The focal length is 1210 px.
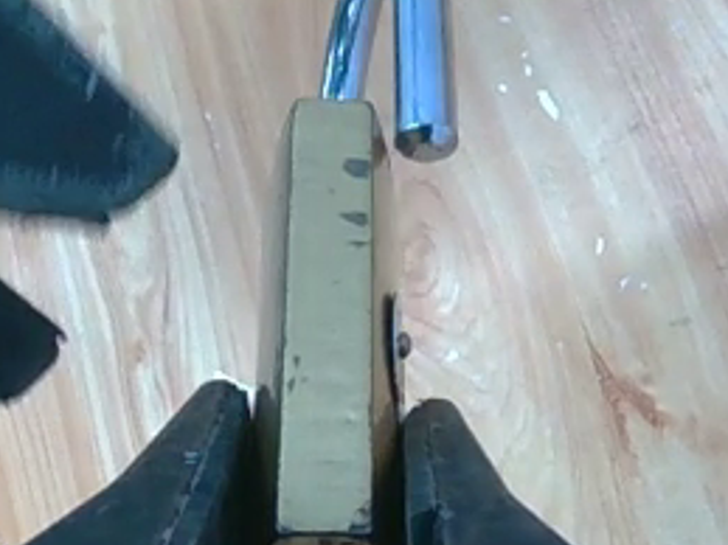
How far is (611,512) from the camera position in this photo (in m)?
0.272

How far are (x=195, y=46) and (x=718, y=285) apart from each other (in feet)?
0.559

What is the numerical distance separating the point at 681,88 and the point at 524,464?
0.095 meters

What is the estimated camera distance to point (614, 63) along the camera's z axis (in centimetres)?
28.9

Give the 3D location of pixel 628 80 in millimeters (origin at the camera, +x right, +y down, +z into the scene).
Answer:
(63, -46, 287)

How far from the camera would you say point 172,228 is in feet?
1.145

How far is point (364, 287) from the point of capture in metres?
0.121

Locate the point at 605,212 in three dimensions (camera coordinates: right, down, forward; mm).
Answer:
(57, -14, 284)

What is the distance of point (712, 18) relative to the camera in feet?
0.913

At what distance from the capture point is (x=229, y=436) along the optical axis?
0.125m

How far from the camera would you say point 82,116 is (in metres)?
0.132

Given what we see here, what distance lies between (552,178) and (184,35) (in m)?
0.128

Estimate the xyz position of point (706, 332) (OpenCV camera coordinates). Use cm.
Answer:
(7.7, 1.3, 26.8)

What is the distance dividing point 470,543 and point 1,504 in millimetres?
299

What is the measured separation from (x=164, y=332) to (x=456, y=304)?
0.302 ft

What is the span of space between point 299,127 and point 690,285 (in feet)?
0.531

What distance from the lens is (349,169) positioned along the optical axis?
0.129 meters

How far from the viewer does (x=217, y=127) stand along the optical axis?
1.136 feet
